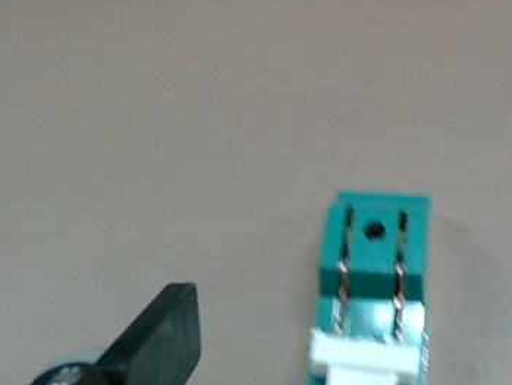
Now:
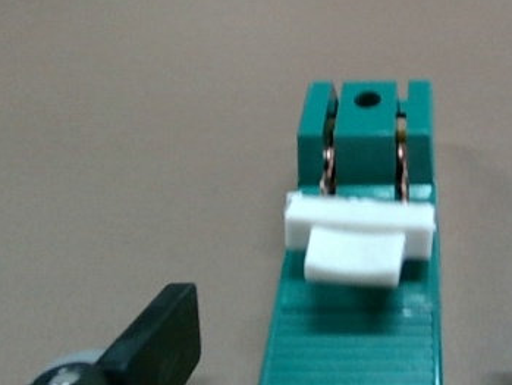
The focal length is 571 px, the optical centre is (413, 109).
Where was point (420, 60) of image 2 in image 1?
[425, 114]
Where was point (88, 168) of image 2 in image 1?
[146, 221]
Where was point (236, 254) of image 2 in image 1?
[271, 318]
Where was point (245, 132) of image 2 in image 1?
[273, 191]
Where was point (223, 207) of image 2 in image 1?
[258, 271]
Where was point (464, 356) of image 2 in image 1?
out of view
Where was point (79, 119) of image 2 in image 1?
[132, 166]
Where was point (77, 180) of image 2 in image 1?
[138, 233]
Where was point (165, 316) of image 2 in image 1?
on the gripper
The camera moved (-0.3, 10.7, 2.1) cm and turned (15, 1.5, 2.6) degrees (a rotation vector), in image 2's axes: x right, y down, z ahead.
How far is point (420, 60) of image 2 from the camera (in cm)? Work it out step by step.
Same point in image 1: (425, 114)
Lens distortion: small
With the camera's turn undone = (425, 114) rotated by (-15, -1.5, -2.6) degrees = (414, 267)
Parallax in y = 267 − 60 = 207 px
Pixels from centre = 267 − 109 = 158 px
Depth = (focal length × move down − pixels from centre × move ahead) ÷ parallax = (571 × 10.7 − 158 × 2.1) ÷ 207 = (6109.7 − 331.8) ÷ 207 = 5777.9 ÷ 207 = 27.9 cm
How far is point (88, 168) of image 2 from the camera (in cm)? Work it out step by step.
Same point in image 1: (146, 221)
Lens distortion: small
With the camera's turn undone = (146, 221) rotated by (-15, -1.5, -2.6) degrees = (110, 406)
Parallax in y = 406 − 168 = 238 px
Pixels from centre = 406 − 109 = 297 px
Depth = (focal length × move down − pixels from centre × move ahead) ÷ parallax = (571 × 10.7 − 297 × 2.1) ÷ 238 = (6109.7 − 623.7) ÷ 238 = 5486 ÷ 238 = 23.1 cm
